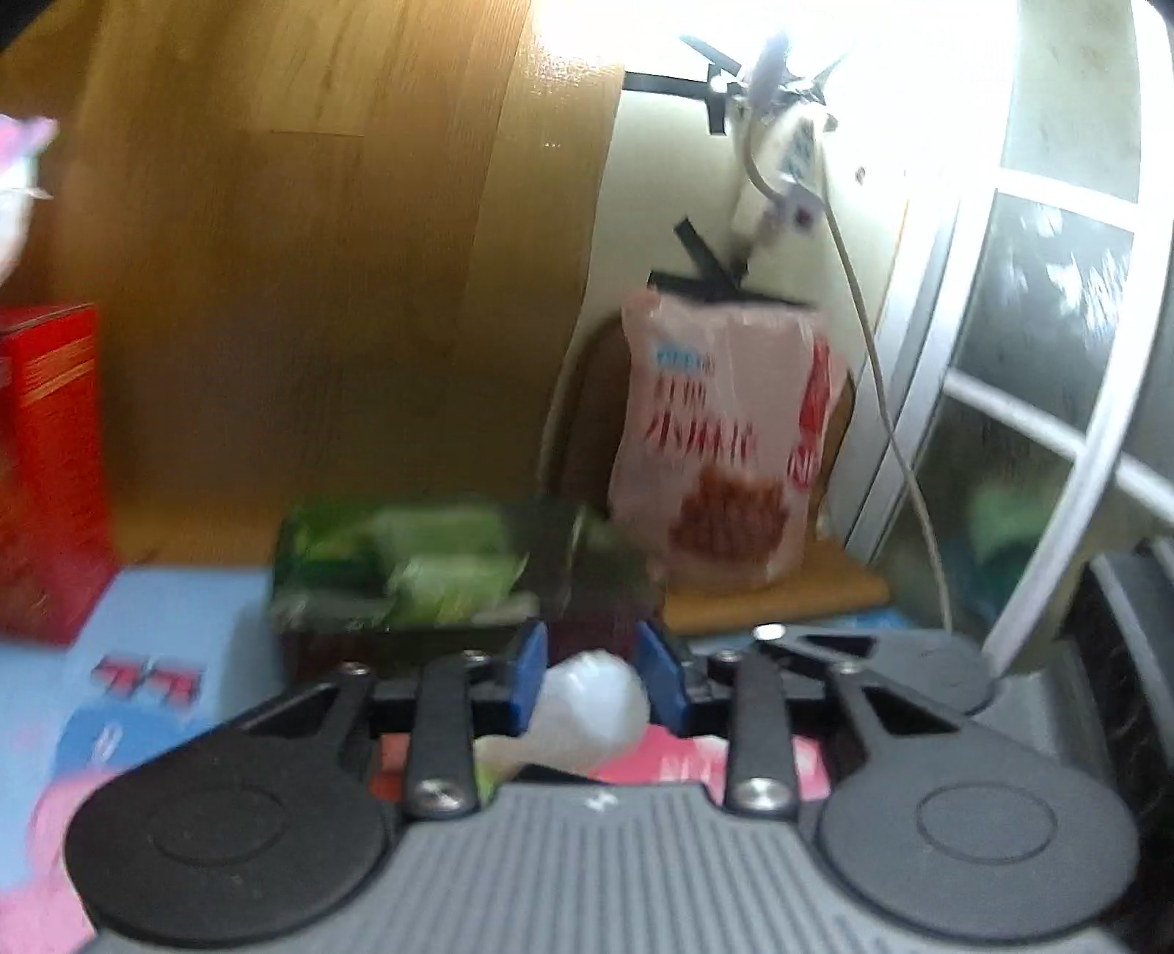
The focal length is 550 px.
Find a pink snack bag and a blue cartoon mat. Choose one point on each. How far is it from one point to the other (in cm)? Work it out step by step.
Pink snack bag: pixel (727, 441), depth ≈ 42.7 cm
Blue cartoon mat: pixel (147, 660), depth ≈ 23.3 cm
Gap across the image ≈ 40.1 cm
Depth gap = 42.7 - 23.3 = 19.4 cm
Total distance = √(gap across the image² + depth gap²) = √(40.1² + 19.4²) = 44.5 cm
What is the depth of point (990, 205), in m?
0.452
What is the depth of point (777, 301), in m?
0.489
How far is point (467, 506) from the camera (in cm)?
35.7
